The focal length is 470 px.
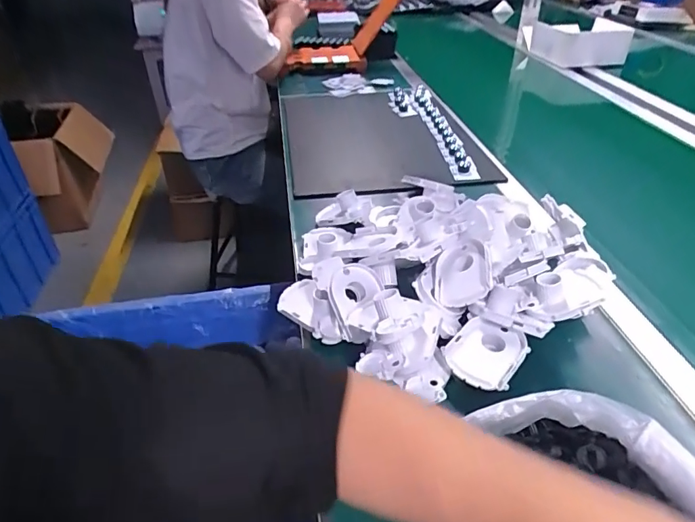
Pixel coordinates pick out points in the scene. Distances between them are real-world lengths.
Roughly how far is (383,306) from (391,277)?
0.381 ft

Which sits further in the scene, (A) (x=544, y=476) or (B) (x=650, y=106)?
(B) (x=650, y=106)

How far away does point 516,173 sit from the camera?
1.707 meters

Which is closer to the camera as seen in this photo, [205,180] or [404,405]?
[404,405]

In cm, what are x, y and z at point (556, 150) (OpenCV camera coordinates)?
(69.8, -36.9, 158.1)

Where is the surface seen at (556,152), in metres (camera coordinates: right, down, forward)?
(0.699, -0.362, 1.588)

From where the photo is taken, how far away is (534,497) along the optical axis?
0.241 m

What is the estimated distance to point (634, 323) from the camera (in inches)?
20.88

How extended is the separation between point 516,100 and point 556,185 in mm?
379

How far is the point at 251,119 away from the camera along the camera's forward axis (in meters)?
1.299

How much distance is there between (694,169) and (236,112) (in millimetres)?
1322

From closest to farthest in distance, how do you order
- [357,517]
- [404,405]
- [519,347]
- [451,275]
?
1. [404,405]
2. [357,517]
3. [519,347]
4. [451,275]

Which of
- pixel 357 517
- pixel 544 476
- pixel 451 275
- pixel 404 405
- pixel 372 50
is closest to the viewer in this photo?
pixel 544 476

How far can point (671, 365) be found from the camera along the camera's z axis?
534mm

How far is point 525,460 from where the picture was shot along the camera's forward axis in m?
0.249

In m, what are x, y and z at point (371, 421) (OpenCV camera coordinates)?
(0.014, 0.093, 0.275)

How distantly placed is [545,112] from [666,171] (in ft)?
1.307

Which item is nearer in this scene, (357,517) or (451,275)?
(357,517)

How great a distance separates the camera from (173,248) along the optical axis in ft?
5.643

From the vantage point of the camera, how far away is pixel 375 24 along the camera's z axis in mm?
1170

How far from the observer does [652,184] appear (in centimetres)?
148.6

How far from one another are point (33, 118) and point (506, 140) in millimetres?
1716

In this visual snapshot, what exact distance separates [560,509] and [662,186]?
1.550 meters
